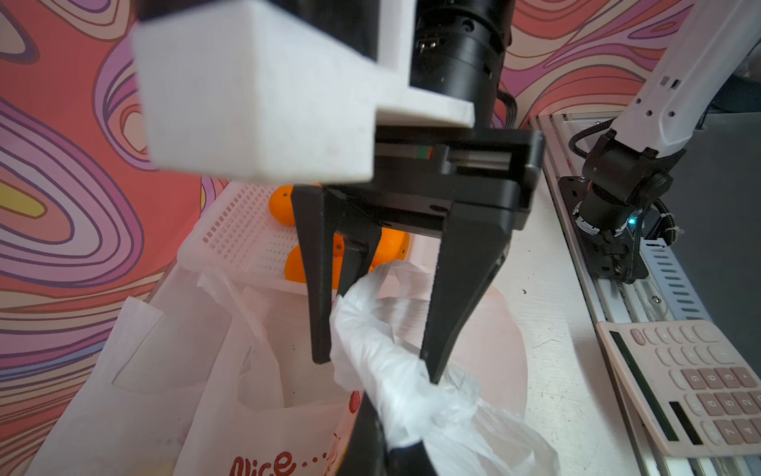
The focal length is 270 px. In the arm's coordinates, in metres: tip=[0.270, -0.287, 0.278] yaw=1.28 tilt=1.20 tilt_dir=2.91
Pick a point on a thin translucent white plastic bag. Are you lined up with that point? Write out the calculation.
Thin translucent white plastic bag: at (397, 384)
Going straight down, the gripper lands at: (417, 452)
Gap right in the picture ~ 0.006 m (as if seen from straight overhead; perspective puts the point's pixel left of the landing spot)
Gap up in the picture ~ -0.003 m
Picture right, in the arm's axes = (cos(yaw), sin(yaw)) = (cos(1.28), sin(1.28)) = (0.287, 0.958)
Picture up, in the arm's axes = (-sin(yaw), cos(yaw)) = (-0.958, 0.287)
Move = gap right * picture right + gap up * picture up = 0.006 * (0.287, 0.958) + (-0.003) * (-0.958, 0.287) = (0.005, 0.005) m
Target = tip + move = (0.270, -0.287) + (0.005, 0.005) = (0.275, -0.282) m
Length of the move = sqrt(0.005**2 + 0.005**2) = 0.007 m
Lined up (within 0.02 m)? 0.007 < 0.02, so yes
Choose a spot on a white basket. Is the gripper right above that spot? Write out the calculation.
White basket: at (239, 238)
Going straight down, the gripper lands at: (417, 452)
Gap right in the picture ~ -0.284 m
Gap up in the picture ~ 0.277 m
Picture right, in the arm's axes = (cos(yaw), sin(yaw)) = (cos(1.28), sin(1.28)) = (0.287, 0.958)
Picture up, in the arm's axes = (-sin(yaw), cos(yaw)) = (-0.958, 0.287)
Move = gap right * picture right + gap up * picture up = -0.284 * (0.287, 0.958) + 0.277 * (-0.958, 0.287) = (-0.347, -0.193) m
Target = tip + move = (0.270, -0.287) + (-0.347, -0.193) = (-0.077, -0.480) m
Length of the move = sqrt((-0.347)**2 + (-0.193)**2) = 0.397 m
Lined up (within 0.02 m)? 0.397 >= 0.02, so no
